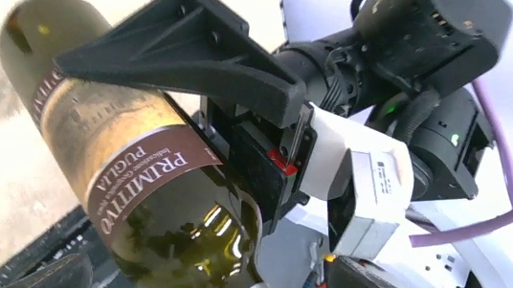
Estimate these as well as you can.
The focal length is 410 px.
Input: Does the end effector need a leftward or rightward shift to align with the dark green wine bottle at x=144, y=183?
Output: left
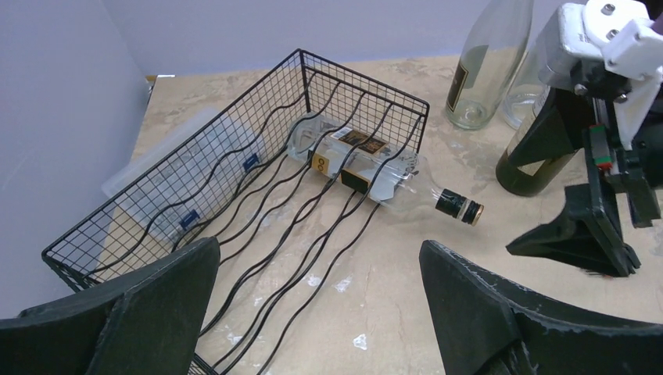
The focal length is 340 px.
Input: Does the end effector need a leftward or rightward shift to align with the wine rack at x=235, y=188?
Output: left
